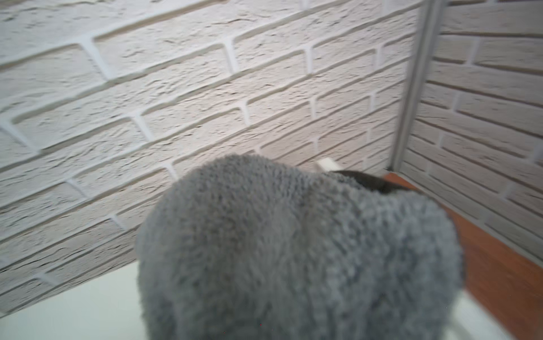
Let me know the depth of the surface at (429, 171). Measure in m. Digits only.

0.551

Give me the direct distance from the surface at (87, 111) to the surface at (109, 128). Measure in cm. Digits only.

3.2

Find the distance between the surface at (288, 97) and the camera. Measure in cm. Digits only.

37.7

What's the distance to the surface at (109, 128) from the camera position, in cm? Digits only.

29.9

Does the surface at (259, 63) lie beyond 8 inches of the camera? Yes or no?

Yes.

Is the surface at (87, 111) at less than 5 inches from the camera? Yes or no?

No.

